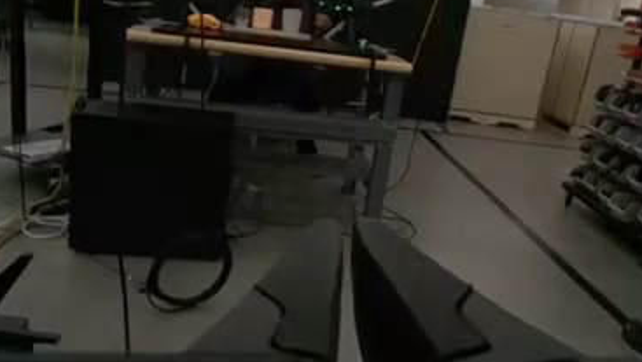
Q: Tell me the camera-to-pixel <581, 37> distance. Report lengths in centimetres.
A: 456 centimetres.
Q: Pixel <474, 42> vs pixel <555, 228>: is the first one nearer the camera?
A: No.
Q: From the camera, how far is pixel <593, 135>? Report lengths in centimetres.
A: 332 centimetres.
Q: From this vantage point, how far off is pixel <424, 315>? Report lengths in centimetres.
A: 7 centimetres.
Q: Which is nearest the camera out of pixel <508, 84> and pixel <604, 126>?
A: Pixel <604, 126>.
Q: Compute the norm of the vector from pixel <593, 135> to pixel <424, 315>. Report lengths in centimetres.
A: 362 centimetres.
